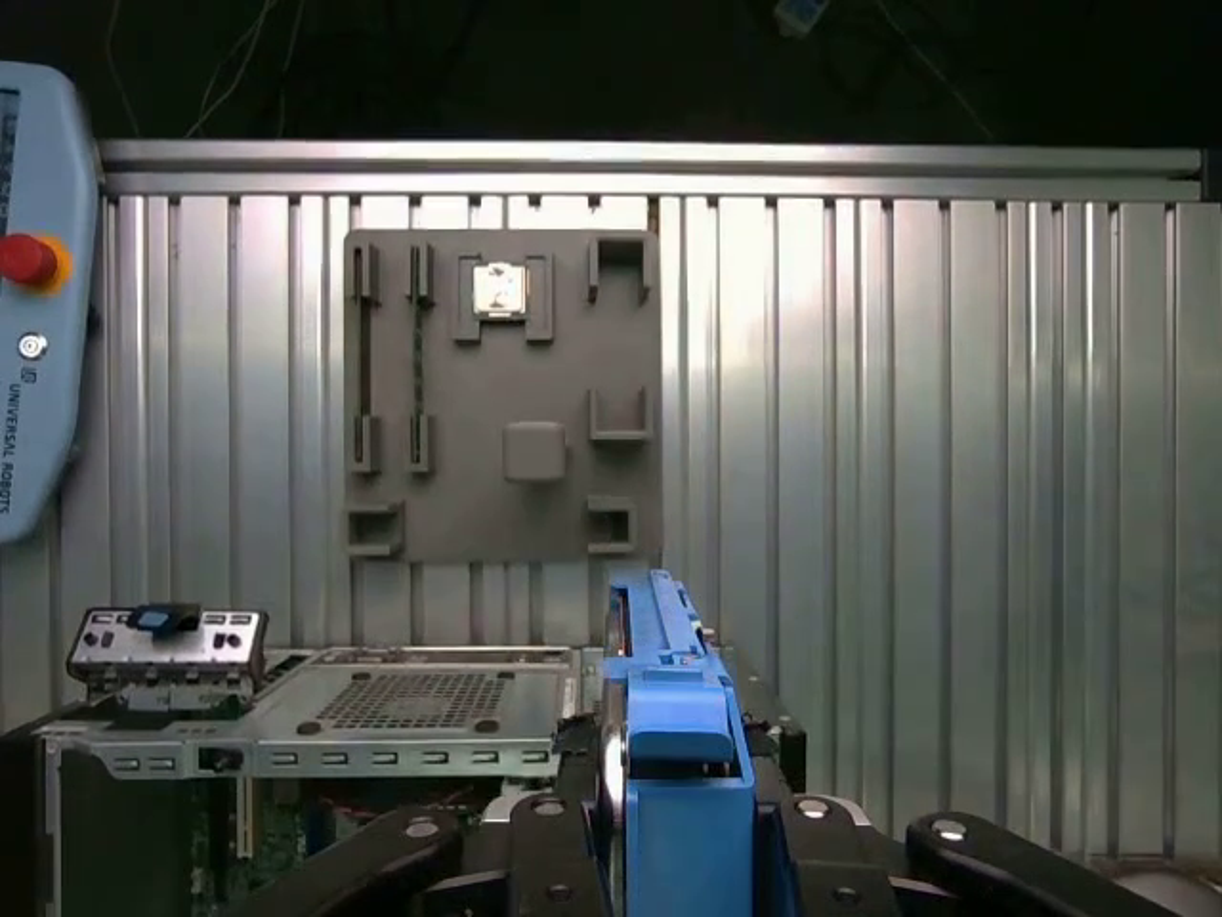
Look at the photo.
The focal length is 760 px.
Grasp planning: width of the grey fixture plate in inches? 7.9
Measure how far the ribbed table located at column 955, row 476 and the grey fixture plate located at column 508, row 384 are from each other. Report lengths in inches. 12.1
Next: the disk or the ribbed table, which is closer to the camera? disk
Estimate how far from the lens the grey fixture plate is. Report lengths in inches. 19.4
